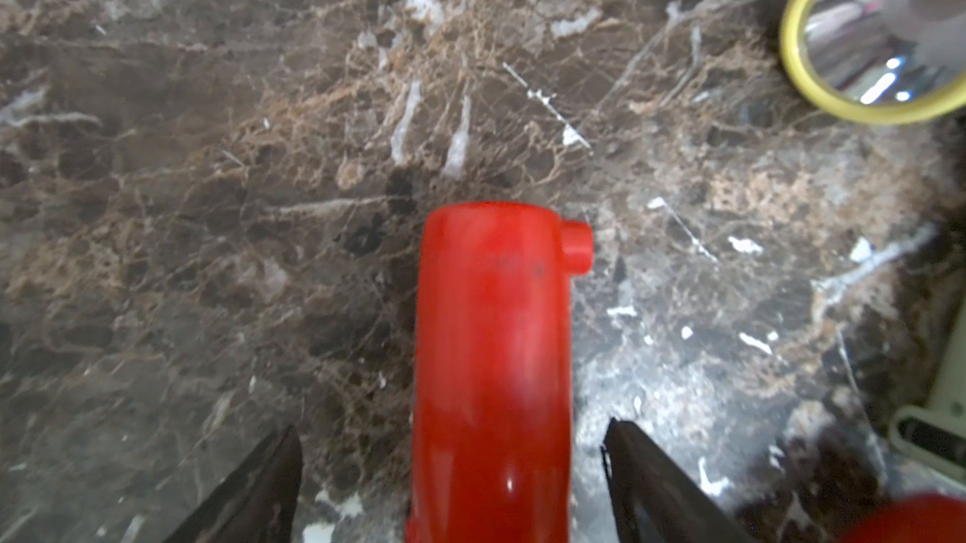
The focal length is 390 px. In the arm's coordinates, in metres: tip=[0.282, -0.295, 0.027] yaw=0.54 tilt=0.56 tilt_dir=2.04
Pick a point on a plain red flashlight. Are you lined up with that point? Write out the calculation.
Plain red flashlight: at (493, 347)
Going straight down, the gripper lands at: (452, 445)
Error right in the picture: about 0.007 m
Error up in the picture: about 0.026 m
Picture right, in the arm's axes = (cos(yaw), sin(yaw)) = (cos(0.54), sin(0.54)) = (0.858, 0.514)
Picture up, in the arm's axes = (-sin(yaw), cos(yaw)) = (-0.514, 0.858)
Move = error right * picture right + error up * picture up = 0.007 * (0.858, 0.514) + 0.026 * (-0.514, 0.858) = (-0.007, 0.026) m
Goal = tip + move = (0.282, -0.295) + (-0.007, 0.026) = (0.275, -0.269) m
Length of the move = sqrt((-0.007)^2 + 0.026^2) = 0.027 m
Lined up (within 0.02 m)? 0.027 >= 0.02, so no
